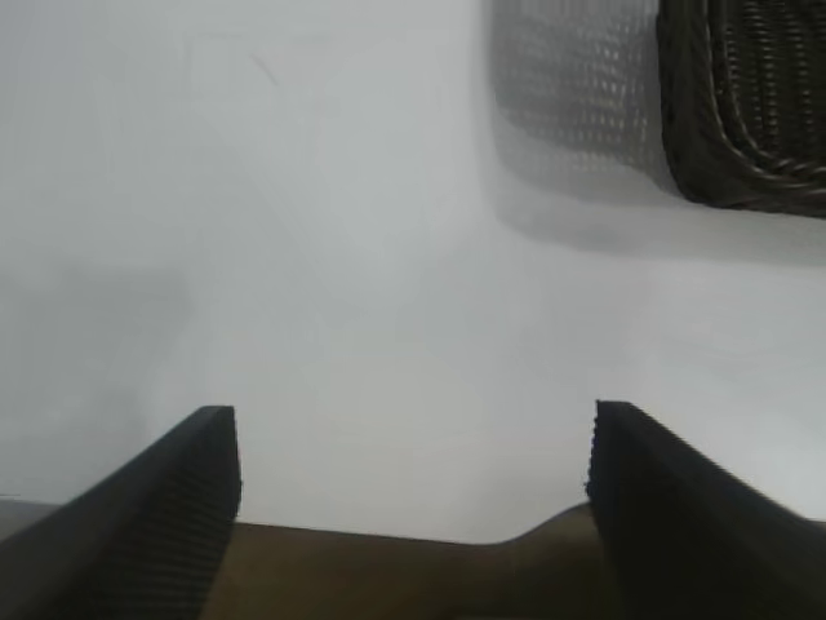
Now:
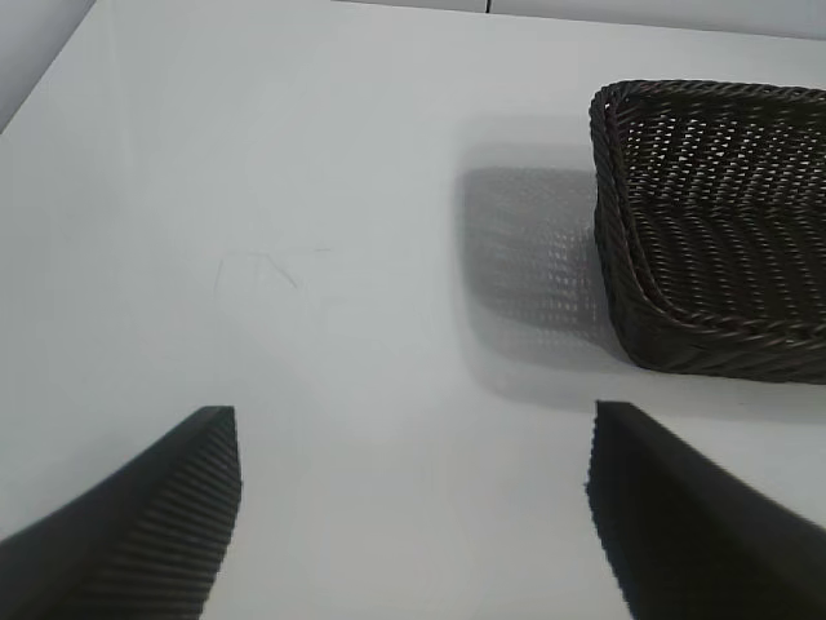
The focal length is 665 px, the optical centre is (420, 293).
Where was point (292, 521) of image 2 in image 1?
[289, 373]
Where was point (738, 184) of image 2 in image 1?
out of view
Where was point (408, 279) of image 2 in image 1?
[421, 82]
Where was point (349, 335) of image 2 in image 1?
[349, 154]
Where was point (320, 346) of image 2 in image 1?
[315, 169]
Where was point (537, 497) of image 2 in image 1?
[558, 352]
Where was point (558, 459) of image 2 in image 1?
[584, 309]
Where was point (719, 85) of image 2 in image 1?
out of view
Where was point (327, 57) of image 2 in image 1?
out of view
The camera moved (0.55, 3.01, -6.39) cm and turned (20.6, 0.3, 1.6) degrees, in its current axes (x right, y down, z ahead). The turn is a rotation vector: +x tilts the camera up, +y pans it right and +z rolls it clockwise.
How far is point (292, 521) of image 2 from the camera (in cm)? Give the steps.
Same point in image 1: (289, 373)
Lens distortion: small
Without the rotation = (289, 373) rotated by (-20.6, -0.3, -1.6) degrees = (276, 643)
Disparity in y = 643 - 521 = 122 px
Pixels from centre = 643 - 293 = 350 px
Depth = (focal length * move down - pixels from centre * move ahead) / disparity = (665 * 3.01 - 350 * (-6.39)) / 122 = (2001.65 - (-2236.5)) / 122 = 4238.15 / 122 = 34.7 cm
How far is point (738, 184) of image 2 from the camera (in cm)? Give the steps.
Same point in image 1: out of view, so can't triangulate
Depth ≈ 48.0 cm
